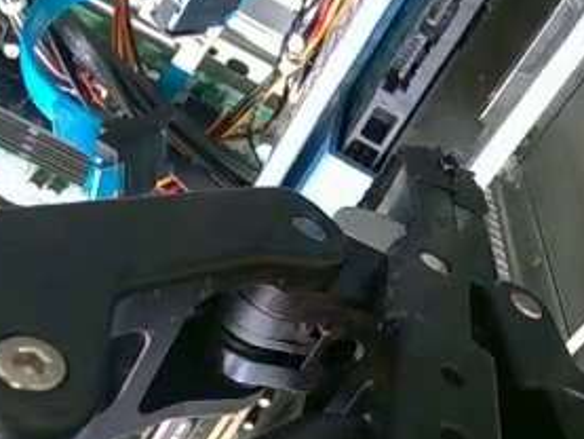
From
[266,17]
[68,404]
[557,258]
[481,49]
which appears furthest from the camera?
[266,17]

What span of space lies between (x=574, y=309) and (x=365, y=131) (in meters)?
0.102

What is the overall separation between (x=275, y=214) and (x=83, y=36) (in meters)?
0.173

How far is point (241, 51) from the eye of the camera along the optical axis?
12.97 inches

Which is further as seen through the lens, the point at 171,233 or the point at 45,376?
the point at 171,233

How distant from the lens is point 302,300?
111mm

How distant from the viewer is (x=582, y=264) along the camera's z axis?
249mm

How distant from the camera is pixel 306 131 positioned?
191 mm

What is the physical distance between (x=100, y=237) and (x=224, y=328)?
2.4 centimetres

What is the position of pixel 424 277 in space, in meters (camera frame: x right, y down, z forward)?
(0.019, 0.008, 0.116)

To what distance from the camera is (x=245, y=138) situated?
28.1 centimetres

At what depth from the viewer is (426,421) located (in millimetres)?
81

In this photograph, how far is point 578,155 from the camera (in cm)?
28.8

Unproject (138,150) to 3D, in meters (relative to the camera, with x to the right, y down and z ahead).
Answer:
(-0.027, -0.012, 0.155)

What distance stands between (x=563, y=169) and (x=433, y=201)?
16.8cm

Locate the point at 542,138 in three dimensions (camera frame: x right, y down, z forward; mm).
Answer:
(101, -32, 329)

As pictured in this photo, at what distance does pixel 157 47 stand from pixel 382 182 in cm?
14.1

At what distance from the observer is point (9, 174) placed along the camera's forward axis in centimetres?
35.8

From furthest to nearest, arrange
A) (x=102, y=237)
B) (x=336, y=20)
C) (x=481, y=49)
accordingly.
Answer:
(x=336, y=20)
(x=481, y=49)
(x=102, y=237)

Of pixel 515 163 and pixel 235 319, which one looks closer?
pixel 235 319

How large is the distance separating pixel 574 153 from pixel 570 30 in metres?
0.136

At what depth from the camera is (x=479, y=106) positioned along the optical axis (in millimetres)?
177
